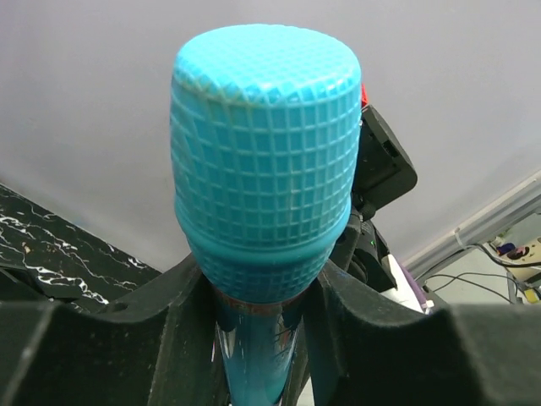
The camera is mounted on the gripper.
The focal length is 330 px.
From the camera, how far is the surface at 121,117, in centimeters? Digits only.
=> 53.7
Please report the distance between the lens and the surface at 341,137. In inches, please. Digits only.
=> 2.6
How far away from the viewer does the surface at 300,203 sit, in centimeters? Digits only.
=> 7.0
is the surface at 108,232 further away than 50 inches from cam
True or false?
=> False
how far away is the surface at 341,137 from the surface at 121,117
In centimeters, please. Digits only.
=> 54.8
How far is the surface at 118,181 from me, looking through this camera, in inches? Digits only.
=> 24.1
